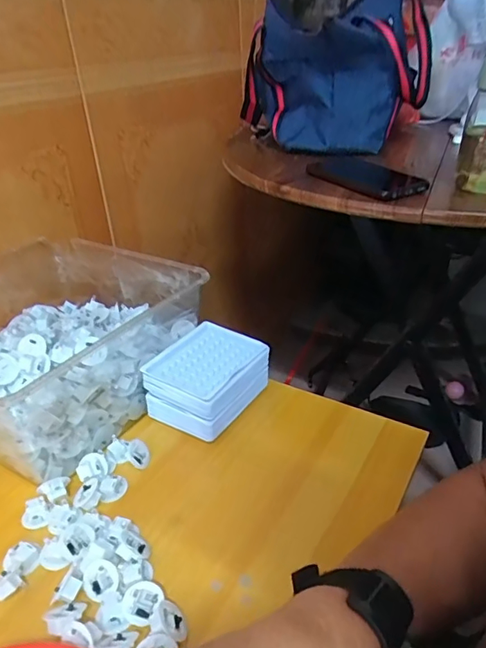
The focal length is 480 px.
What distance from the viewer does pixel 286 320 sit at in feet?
4.884

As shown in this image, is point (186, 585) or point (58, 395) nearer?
point (186, 585)

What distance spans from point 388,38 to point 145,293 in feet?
1.484

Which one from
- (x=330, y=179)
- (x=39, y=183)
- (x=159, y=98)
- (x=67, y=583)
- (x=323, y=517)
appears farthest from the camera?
(x=159, y=98)

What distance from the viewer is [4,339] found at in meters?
0.583

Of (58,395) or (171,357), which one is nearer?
(58,395)

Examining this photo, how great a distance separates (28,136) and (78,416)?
0.394 meters

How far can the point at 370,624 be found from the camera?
238 millimetres

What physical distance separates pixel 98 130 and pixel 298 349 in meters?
0.994

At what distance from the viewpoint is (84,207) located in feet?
2.575

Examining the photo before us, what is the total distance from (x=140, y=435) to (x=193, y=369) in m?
0.108

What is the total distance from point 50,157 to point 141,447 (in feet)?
1.442

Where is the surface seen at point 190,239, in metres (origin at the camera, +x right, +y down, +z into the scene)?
(-0.107, -0.171, 1.007)

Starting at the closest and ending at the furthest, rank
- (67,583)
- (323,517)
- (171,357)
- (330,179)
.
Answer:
1. (67,583)
2. (323,517)
3. (171,357)
4. (330,179)

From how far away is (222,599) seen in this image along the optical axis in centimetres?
39.1

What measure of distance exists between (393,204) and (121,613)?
19.67 inches

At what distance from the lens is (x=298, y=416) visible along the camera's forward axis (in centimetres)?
59.1

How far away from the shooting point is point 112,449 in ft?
1.744

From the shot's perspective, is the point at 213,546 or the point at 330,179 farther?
the point at 330,179

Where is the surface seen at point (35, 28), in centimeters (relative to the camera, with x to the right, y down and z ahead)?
(-25.9, -36.6, 63.9)

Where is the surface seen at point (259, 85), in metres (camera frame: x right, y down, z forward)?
(0.026, -0.365, 0.772)

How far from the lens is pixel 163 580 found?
0.404m

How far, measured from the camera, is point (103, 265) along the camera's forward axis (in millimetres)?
716
